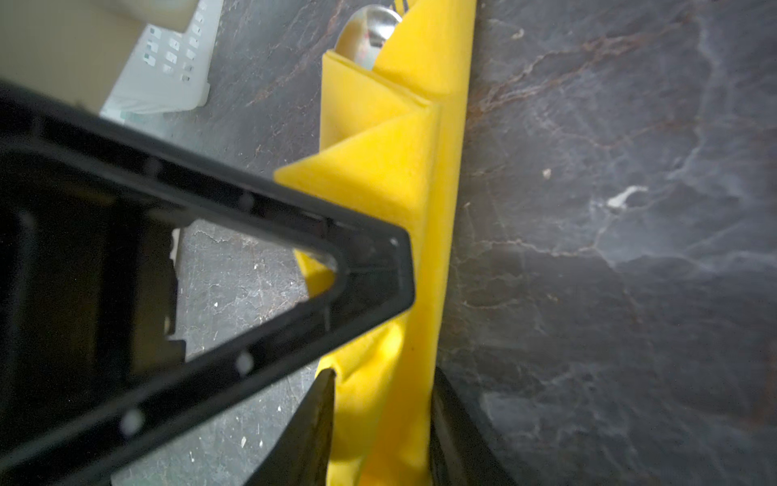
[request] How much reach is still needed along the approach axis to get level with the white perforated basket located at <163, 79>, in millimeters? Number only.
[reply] 200
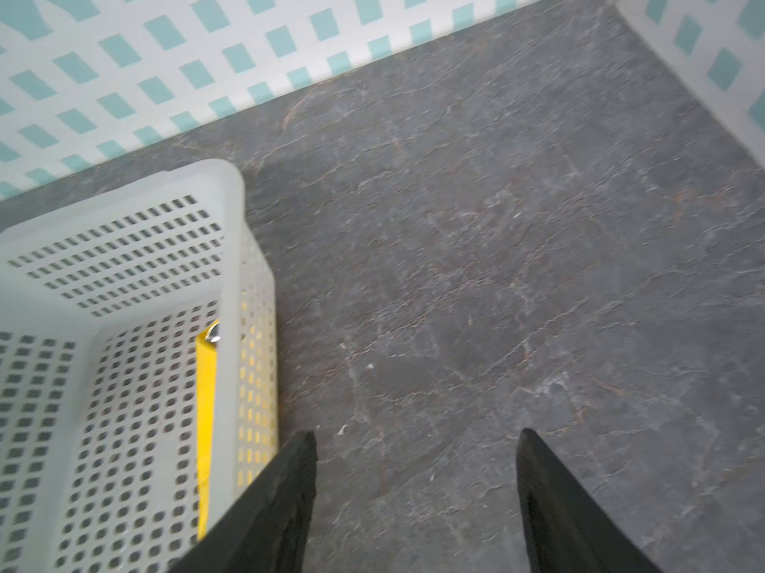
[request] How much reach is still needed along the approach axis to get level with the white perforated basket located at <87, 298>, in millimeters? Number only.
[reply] 199
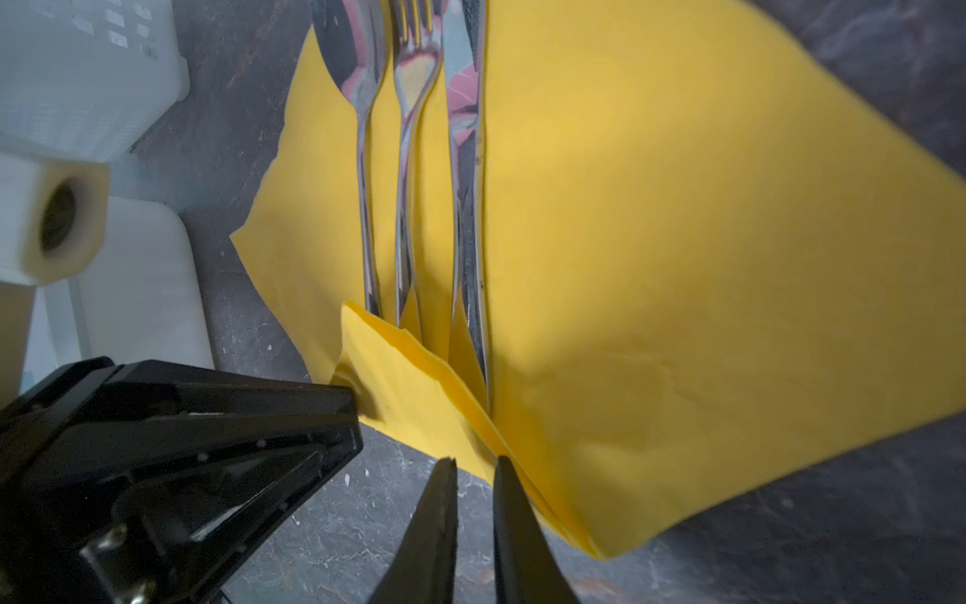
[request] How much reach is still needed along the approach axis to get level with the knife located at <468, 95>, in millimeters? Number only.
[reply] 57
